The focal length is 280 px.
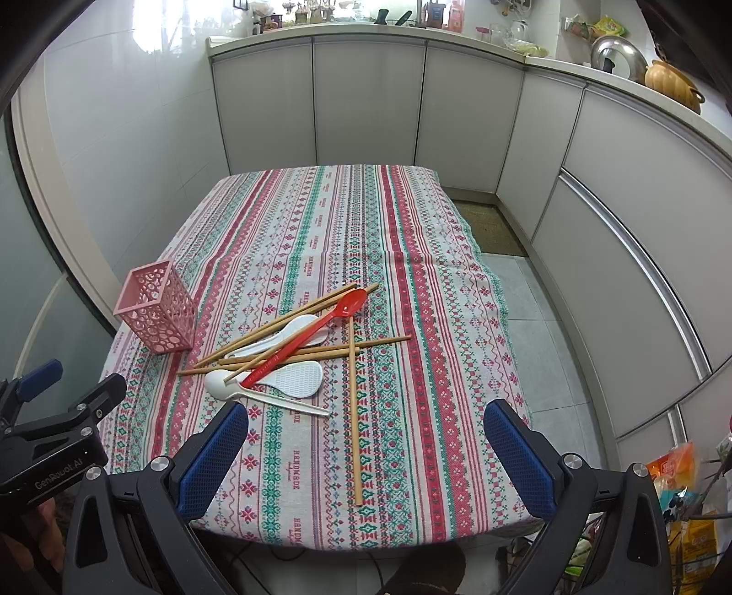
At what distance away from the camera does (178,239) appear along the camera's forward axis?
1.562ft

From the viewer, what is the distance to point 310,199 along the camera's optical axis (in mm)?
558

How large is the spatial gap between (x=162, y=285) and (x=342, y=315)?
22.4 centimetres

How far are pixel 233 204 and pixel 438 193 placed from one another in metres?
0.473

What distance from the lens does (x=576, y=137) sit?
522 millimetres

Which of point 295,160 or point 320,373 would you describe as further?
point 295,160

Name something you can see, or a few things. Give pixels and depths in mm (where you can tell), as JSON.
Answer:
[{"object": "pink perforated holder", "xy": [158, 311], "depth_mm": 255}, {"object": "red spoon", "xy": [311, 334], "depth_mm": 329}, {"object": "patterned tablecloth", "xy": [330, 229], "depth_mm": 489}, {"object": "white soup spoon", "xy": [217, 386], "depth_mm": 283}, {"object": "counter", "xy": [557, 67]}, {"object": "white rice paddle", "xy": [298, 378], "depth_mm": 308}]

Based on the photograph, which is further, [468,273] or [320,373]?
[468,273]

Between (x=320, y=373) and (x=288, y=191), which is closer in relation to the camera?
(x=320, y=373)

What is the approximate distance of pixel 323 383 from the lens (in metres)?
0.310

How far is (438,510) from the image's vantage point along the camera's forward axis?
0.228 m

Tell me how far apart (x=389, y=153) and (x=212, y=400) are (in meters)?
1.090

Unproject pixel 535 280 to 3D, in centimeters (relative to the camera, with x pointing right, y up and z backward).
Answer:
(61.2, 15.2, -89.7)

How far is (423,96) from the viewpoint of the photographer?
0.793m

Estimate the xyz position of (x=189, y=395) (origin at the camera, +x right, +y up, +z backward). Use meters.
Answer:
(-0.217, -0.090, -0.286)

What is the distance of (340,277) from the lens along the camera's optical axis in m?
0.408

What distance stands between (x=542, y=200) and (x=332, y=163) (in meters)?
0.829

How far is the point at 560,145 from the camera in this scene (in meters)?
0.606
